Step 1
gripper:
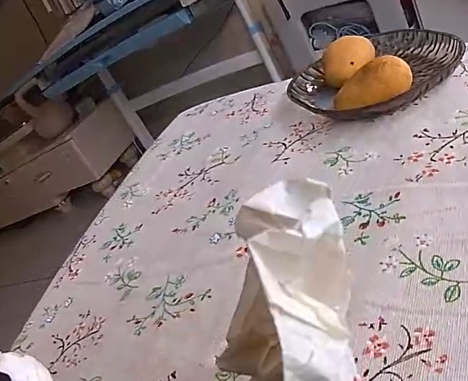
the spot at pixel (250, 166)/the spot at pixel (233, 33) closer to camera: The spot at pixel (250, 166).
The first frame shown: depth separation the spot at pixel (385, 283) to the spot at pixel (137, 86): 1508 millimetres.
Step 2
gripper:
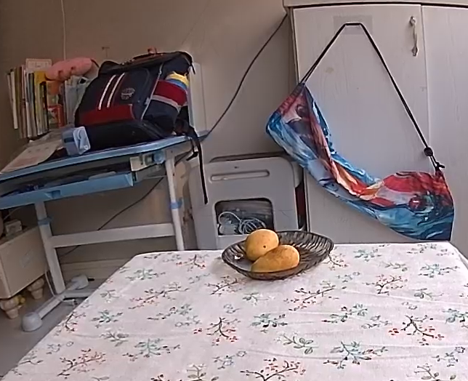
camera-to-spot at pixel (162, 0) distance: 1634 millimetres.
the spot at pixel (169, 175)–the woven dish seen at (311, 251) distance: 976 millimetres.
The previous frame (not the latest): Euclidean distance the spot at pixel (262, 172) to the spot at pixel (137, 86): 1484 millimetres.
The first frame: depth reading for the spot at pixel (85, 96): 1704 millimetres.
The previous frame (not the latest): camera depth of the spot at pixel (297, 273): 92 millimetres.
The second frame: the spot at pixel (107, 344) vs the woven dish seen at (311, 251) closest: The spot at pixel (107, 344).
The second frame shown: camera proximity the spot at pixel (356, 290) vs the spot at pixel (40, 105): The spot at pixel (356, 290).
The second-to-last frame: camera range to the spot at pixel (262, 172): 324 millimetres.
